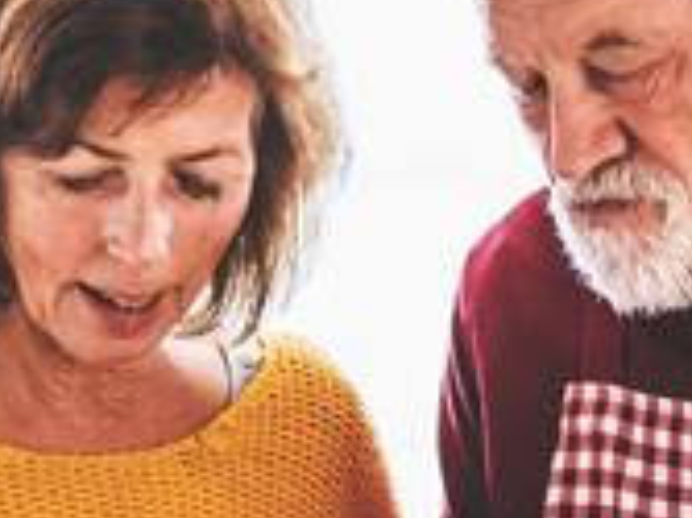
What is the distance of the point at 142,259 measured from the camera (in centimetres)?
121

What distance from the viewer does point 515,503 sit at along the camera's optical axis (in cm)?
140

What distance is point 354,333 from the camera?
2708 millimetres

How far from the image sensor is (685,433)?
4.29 ft

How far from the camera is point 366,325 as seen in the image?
2711mm

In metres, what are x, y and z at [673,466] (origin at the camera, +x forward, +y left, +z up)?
(1.31, -0.16, -0.10)

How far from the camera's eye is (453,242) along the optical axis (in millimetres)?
2722

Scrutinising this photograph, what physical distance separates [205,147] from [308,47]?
89mm

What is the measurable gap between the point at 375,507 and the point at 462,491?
0.08 metres

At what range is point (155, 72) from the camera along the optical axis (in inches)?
47.3

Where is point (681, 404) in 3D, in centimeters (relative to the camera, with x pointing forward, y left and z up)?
(131, -17, -7)

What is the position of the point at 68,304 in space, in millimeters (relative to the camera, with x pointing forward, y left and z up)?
(1252, 134, -22)

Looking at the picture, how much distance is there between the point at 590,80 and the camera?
1.21 metres

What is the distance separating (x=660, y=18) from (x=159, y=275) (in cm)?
26

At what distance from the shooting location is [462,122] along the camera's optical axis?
271 centimetres
